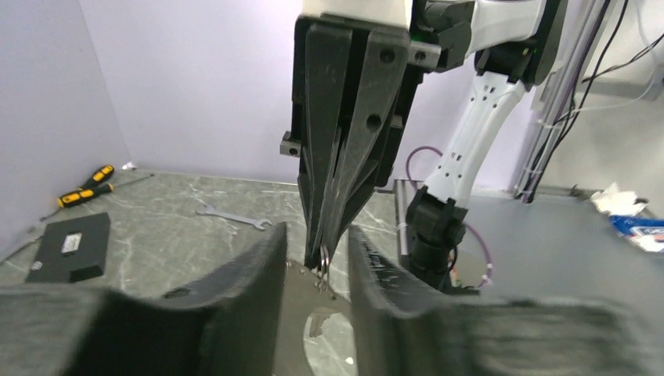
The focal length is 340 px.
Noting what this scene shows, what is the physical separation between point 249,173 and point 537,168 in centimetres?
69.1

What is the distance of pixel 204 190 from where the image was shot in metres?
0.790

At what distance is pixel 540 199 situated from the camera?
0.803 m

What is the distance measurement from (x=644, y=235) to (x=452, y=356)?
90.1cm

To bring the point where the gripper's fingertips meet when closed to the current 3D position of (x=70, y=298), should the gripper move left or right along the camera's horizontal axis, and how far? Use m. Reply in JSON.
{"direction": "left", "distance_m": 0.020}

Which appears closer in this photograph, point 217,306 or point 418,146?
point 217,306

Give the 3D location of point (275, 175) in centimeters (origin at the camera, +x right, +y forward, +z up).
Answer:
(-14.6, 88.4, 3.9)

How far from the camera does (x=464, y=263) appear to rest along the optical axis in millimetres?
609

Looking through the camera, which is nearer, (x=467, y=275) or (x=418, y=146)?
(x=467, y=275)

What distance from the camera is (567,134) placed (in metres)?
0.775

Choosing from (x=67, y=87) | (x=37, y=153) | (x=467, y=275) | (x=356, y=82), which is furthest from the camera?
(x=67, y=87)

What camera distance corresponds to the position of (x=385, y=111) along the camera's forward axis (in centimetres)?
17.5

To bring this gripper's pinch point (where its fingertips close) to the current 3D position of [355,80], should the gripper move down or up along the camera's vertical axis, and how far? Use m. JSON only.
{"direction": "up", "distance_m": 0.074}

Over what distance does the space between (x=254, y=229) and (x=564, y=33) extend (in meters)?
0.702

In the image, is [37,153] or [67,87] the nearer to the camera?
[37,153]

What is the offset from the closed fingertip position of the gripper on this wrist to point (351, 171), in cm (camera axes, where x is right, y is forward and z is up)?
(1.6, 2.7, 2.7)

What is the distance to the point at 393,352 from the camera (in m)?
0.050

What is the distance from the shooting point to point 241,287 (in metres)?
0.080

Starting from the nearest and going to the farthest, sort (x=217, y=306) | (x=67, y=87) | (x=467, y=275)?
(x=217, y=306), (x=467, y=275), (x=67, y=87)

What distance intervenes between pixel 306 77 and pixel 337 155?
0.141 ft

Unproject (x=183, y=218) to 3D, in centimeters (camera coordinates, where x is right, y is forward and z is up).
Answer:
(-30.6, 70.0, -5.8)

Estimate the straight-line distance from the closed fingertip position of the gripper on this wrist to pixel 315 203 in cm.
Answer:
2.8

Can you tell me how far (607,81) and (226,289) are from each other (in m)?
0.851

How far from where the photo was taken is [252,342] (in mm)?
75

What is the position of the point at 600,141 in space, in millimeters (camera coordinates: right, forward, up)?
(626, 776, 113)

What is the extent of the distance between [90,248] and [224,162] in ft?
1.231

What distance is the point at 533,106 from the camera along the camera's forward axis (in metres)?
0.720
